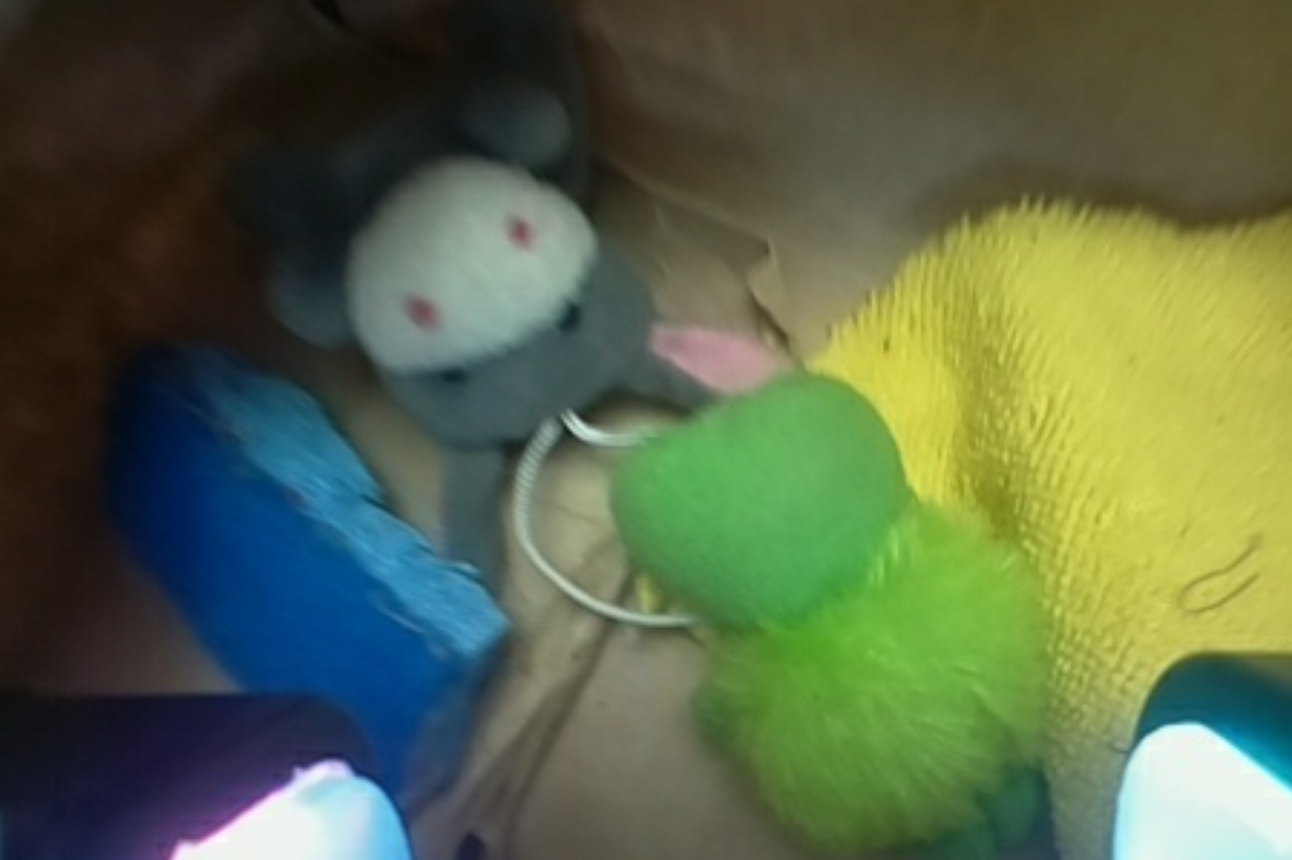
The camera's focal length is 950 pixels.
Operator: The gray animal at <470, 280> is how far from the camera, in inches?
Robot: Around 4.6 in.
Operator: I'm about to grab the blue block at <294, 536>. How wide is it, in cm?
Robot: Around 3.2 cm.
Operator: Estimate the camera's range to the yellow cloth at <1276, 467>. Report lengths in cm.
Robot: Around 12.0 cm.
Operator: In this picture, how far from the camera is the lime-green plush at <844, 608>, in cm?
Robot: Around 11.4 cm.
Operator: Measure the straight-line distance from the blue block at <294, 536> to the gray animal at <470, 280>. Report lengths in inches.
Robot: Around 1.7 in.
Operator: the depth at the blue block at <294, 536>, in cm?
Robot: Around 12.6 cm.
